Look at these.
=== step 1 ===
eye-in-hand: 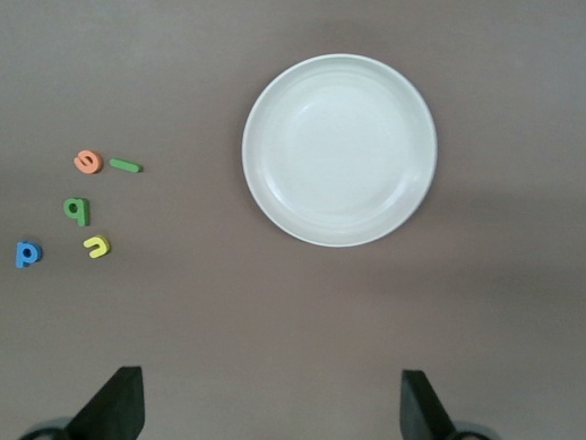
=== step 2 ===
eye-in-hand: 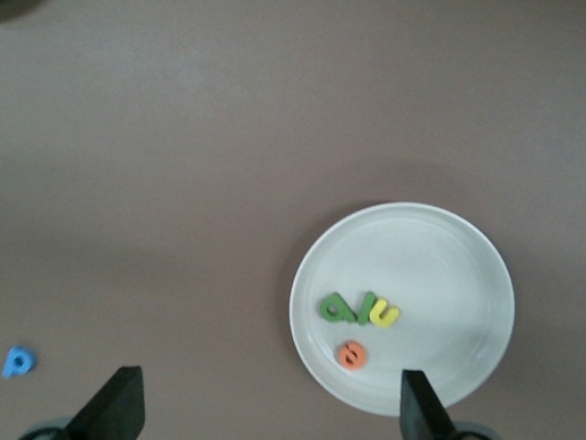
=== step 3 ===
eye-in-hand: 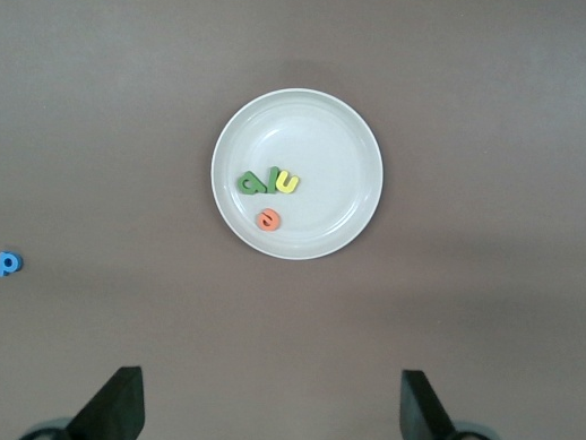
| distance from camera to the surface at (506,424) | 58.8 centimetres |
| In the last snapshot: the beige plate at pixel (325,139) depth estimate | 51.7 centimetres |
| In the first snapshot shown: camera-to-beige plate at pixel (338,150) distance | 46.9 centimetres |
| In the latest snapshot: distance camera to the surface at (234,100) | 51.7 centimetres |
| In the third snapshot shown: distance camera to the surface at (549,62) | 49.5 centimetres |
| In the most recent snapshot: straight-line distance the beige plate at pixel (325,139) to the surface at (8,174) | 39.3 centimetres |
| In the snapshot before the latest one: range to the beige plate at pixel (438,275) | 39.9 centimetres |
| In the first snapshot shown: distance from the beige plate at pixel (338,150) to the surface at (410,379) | 35.3 centimetres |
